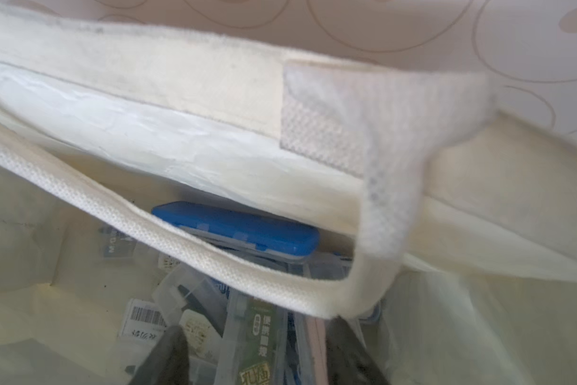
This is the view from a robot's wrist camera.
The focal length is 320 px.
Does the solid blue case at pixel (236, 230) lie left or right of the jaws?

left

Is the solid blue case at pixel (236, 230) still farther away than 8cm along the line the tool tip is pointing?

yes

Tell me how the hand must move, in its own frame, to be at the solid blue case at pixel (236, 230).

left: 1.8cm, then down: 8.6cm, then forward: 15.3cm

